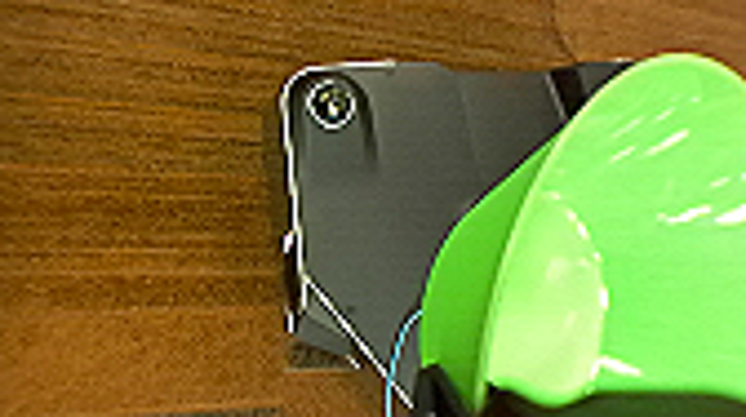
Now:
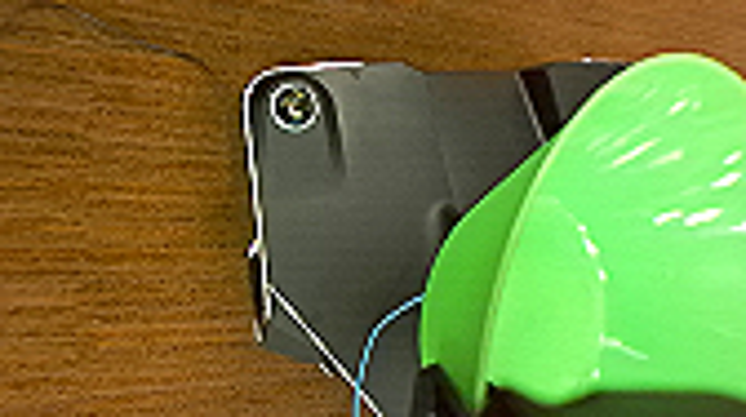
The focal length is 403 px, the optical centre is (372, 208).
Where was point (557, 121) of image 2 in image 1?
hidden
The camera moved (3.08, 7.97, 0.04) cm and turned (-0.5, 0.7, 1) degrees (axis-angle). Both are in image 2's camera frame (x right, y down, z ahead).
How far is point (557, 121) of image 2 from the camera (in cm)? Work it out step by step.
Match in image 1: hidden, so can't triangulate
Depth by eye ≈ 58.7 cm
